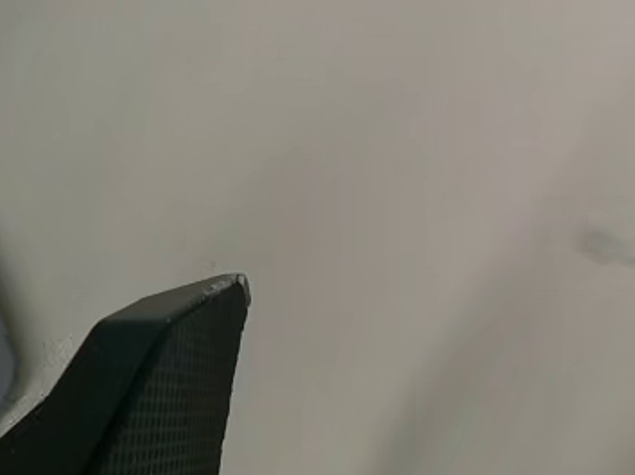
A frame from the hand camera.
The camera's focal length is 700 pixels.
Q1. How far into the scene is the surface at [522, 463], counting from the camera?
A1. approximately 14.2 cm

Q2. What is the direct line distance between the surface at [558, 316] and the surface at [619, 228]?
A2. approximately 2.6 cm

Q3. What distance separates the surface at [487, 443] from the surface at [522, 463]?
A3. approximately 1.0 cm

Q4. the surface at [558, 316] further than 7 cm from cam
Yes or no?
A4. yes

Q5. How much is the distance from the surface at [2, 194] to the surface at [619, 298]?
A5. approximately 23.1 cm

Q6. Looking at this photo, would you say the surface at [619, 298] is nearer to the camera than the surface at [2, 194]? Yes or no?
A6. yes

